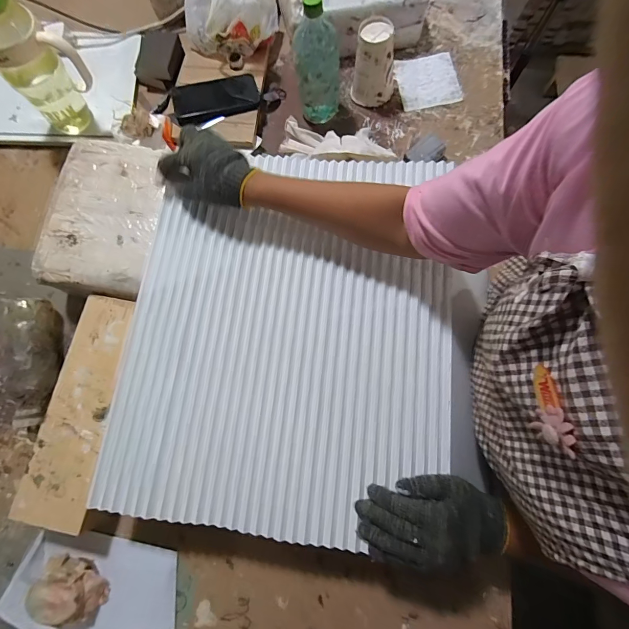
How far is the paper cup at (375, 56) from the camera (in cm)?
66.1
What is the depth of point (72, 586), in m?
0.464
